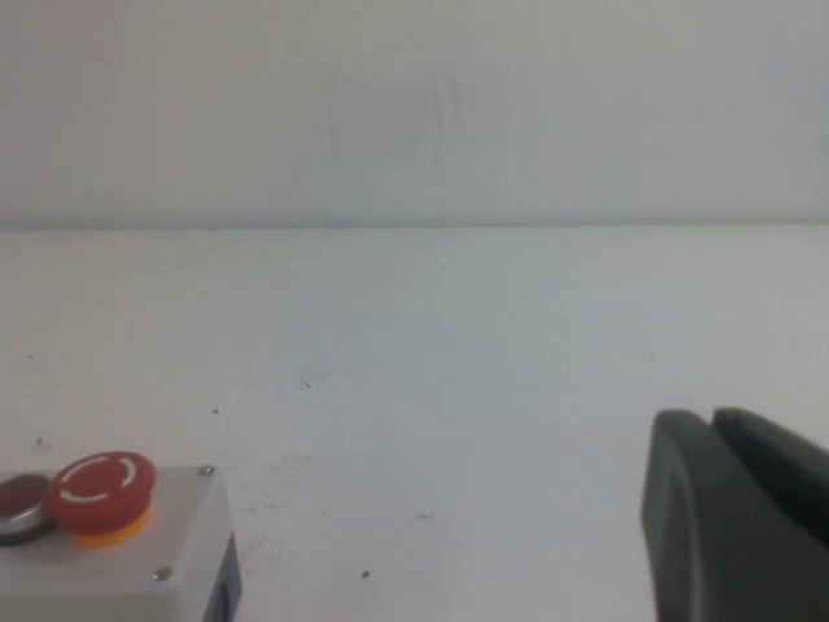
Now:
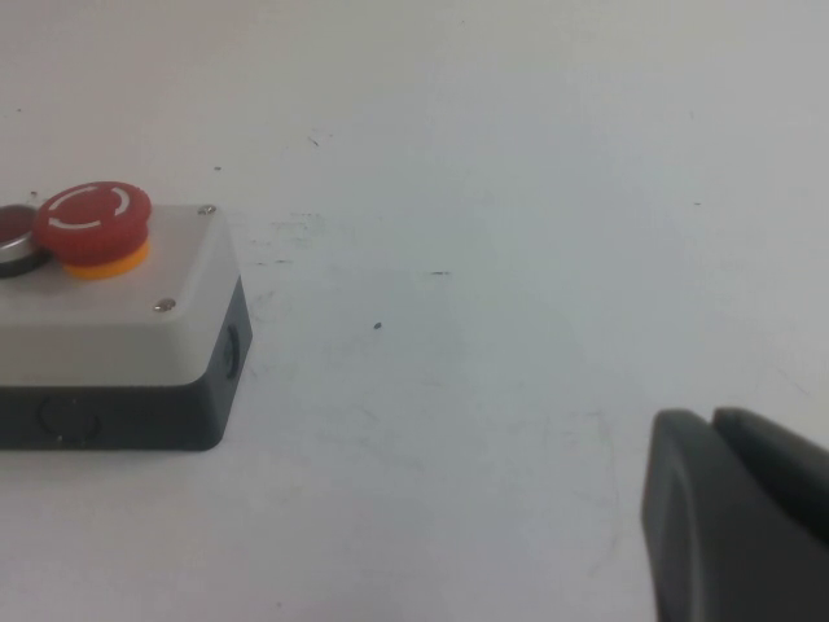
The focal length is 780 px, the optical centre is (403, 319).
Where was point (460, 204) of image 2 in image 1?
[443, 444]
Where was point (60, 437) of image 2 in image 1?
out of view
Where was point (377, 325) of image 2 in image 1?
[365, 574]
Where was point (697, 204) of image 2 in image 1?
hidden
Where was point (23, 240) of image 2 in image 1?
[34, 510]
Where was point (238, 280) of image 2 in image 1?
[231, 537]
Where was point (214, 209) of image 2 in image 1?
[212, 469]
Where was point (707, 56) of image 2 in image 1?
[663, 297]
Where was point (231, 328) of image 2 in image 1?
[222, 585]
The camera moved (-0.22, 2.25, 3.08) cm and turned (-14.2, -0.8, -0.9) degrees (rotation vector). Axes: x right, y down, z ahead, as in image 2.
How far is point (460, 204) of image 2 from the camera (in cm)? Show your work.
Match in image 1: (443, 444)
Lens distortion: small
With the camera's turn undone = (443, 444) rotated by (14.2, 0.8, 0.9) degrees = (453, 250)
Parallax in y = 250 - 204 = 46 px
Pixels from centre = 250 - 319 = -69 px
Depth = (focal length · move down - pixels from centre · move ahead) / parallax = (780 · 2.25 - (-69) · 3.08) / 46 = (1755 - (-212.52)) / 46 = 1967.52 / 46 = 42.8 cm
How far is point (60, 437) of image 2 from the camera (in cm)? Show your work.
Match in image 1: out of view, so can't triangulate
Depth by eye ≈ 29.8 cm
